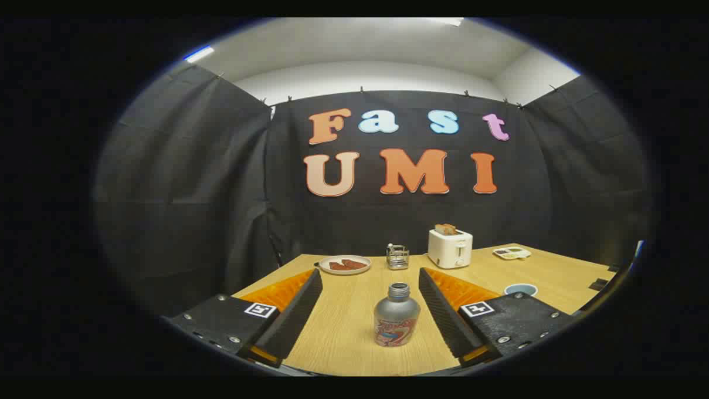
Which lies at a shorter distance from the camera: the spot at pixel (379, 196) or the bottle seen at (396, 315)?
Going with the bottle seen at (396, 315).
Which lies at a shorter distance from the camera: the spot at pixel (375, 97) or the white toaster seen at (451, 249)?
Going with the white toaster seen at (451, 249).
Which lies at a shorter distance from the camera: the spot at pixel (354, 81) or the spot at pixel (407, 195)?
Going with the spot at pixel (407, 195).
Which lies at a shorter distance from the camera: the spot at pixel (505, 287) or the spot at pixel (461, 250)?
Going with the spot at pixel (505, 287).
